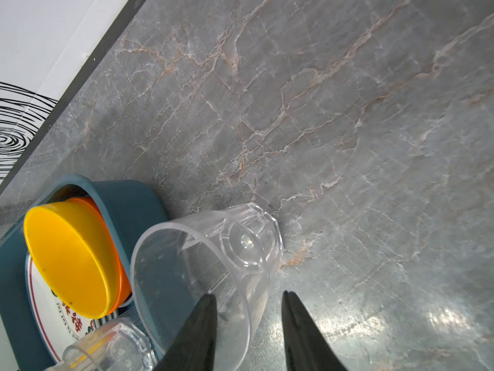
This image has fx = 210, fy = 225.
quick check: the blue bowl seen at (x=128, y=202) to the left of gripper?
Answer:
Yes
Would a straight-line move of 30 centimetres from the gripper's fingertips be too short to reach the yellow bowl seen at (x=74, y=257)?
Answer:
No
